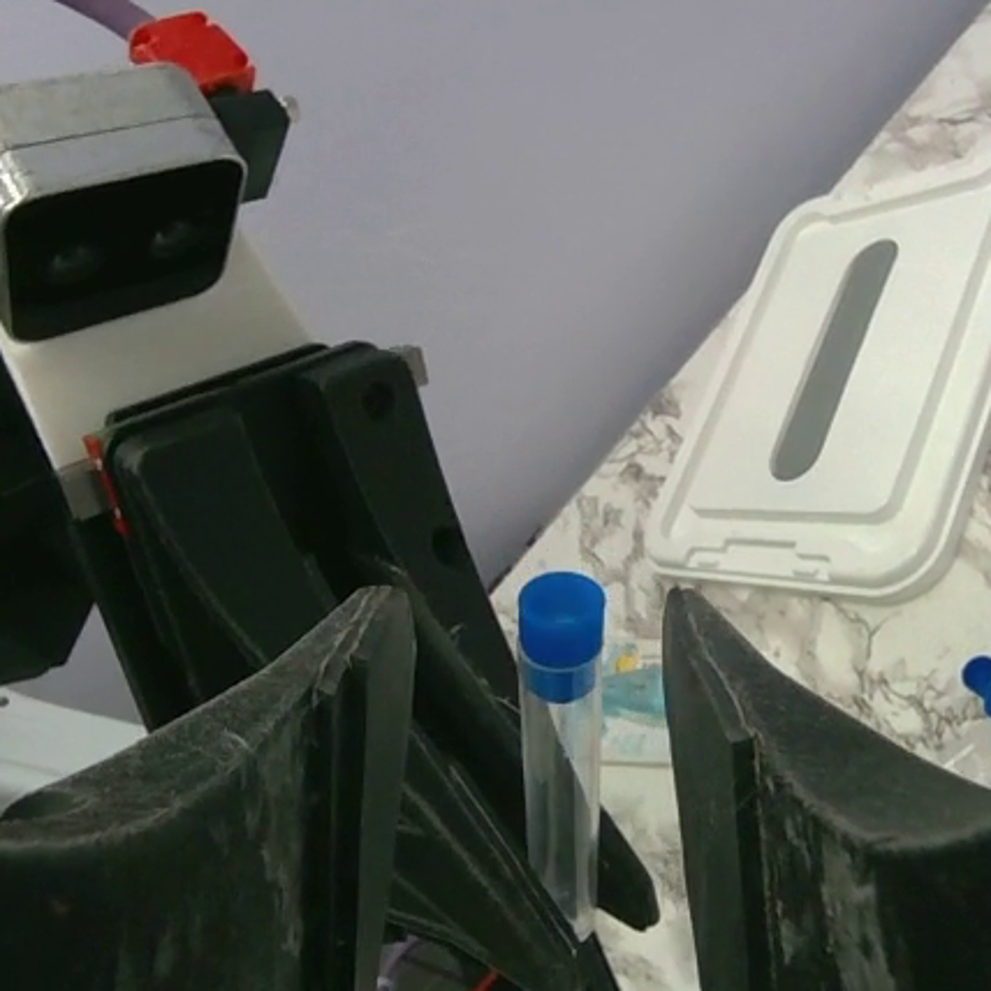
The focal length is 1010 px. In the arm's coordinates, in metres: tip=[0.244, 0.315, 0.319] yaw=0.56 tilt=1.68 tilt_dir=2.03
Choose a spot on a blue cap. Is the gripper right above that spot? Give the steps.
Blue cap: at (561, 600)
Spot straight below the gripper: (535, 608)
Gap right in the picture ≈ 0.005 m
Gap up in the picture ≈ -0.001 m
Picture right, in the arm's axes = (cos(yaw), sin(yaw)) = (cos(0.56), sin(0.56)) = (0.847, 0.531)
Picture up, in the arm's axes = (-sin(yaw), cos(yaw)) = (-0.531, 0.847)
Move = gap right * picture right + gap up * picture up = 0.005 * (0.847, 0.531) + (-0.001) * (-0.531, 0.847) = (0.005, 0.002) m
Goal = tip + move = (0.244, 0.315) + (0.005, 0.002) = (0.249, 0.317) m
Length of the move = sqrt(0.005^2 + 0.002^2) = 0.005 m
Lined up (within 0.02 m)? 0.005 < 0.02, so yes
